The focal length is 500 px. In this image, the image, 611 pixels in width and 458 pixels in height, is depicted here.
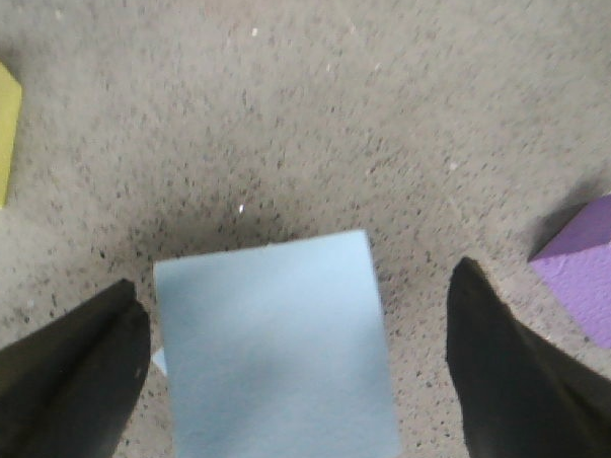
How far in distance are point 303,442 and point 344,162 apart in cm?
17.0

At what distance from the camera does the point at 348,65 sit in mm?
281

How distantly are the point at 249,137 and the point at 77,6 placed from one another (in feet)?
0.368

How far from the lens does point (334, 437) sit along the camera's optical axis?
0.128 m

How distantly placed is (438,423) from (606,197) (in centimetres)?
15.4

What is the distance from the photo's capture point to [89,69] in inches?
10.03

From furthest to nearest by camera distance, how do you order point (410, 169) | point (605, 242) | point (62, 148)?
point (410, 169)
point (62, 148)
point (605, 242)

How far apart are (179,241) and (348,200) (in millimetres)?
90

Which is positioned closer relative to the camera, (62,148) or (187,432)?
(187,432)

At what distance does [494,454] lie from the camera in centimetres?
9.1

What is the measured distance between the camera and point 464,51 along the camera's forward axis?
296mm

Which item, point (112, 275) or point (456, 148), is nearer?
point (112, 275)

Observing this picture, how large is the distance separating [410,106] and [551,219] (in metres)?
0.103

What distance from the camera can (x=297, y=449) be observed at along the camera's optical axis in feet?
0.415

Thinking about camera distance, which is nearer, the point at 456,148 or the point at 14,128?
the point at 14,128

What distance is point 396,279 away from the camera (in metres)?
0.263

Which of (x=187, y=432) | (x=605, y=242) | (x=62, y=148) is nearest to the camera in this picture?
(x=187, y=432)

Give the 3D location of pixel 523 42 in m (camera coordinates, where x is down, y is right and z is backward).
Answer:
(-0.116, 0.135, -0.305)

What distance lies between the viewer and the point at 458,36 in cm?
29.7

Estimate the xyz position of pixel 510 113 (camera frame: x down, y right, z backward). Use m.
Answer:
(-0.068, 0.122, -0.294)

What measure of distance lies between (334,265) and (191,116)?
158mm

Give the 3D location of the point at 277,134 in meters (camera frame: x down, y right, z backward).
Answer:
(-0.051, -0.015, -0.266)

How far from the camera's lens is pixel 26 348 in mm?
76
